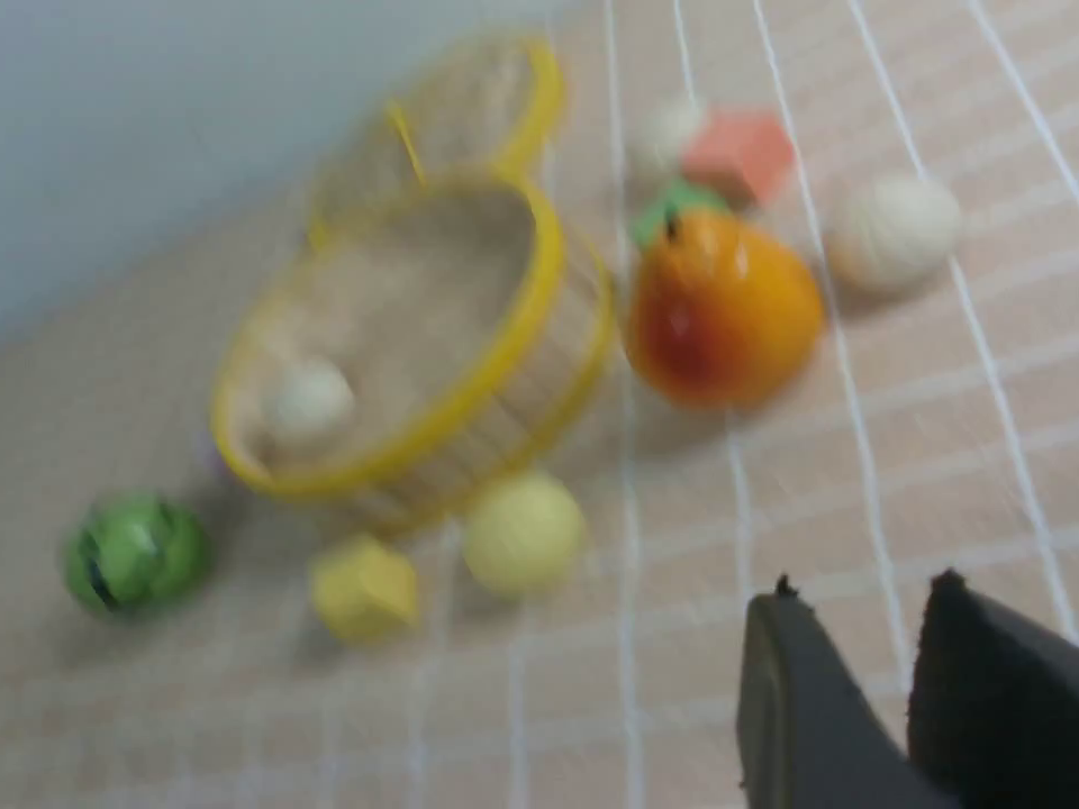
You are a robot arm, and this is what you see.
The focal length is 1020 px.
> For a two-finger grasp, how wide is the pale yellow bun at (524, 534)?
Approximately 5.3 centimetres.
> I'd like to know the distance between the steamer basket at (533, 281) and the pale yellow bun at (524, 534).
Roughly 11.3 centimetres.
